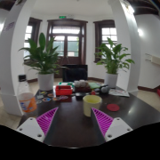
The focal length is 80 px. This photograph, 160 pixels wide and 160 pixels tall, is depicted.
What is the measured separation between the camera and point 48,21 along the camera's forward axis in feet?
8.940

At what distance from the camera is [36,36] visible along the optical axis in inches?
108.75

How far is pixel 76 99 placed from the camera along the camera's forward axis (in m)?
0.547

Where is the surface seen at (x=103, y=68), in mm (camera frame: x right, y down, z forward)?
(1102, -509, 3482)

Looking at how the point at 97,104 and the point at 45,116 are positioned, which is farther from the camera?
the point at 97,104

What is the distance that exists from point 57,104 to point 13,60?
108.8 cm

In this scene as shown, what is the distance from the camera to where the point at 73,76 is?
1181 millimetres

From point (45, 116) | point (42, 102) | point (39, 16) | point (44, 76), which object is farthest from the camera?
point (39, 16)

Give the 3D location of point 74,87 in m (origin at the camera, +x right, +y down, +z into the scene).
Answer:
(-0.051, 0.068, 0.696)

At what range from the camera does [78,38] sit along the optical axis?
3.578 metres

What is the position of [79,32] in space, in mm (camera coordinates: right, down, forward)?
(18, -2449, 3475)

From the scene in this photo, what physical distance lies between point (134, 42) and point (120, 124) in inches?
60.96

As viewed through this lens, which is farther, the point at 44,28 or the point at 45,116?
the point at 44,28

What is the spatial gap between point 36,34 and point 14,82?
297.3cm

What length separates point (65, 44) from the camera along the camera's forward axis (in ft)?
11.640

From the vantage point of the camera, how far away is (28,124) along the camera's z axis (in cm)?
6.9

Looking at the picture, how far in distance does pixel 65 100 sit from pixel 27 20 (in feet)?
5.613

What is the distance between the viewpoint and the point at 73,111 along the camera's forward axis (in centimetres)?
41.0

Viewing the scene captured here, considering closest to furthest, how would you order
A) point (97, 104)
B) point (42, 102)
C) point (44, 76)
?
point (97, 104) < point (42, 102) < point (44, 76)

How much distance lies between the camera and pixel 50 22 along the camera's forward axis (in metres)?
2.785

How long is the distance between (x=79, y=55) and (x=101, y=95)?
3474mm

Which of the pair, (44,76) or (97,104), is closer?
(97,104)

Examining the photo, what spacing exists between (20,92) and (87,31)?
3855mm
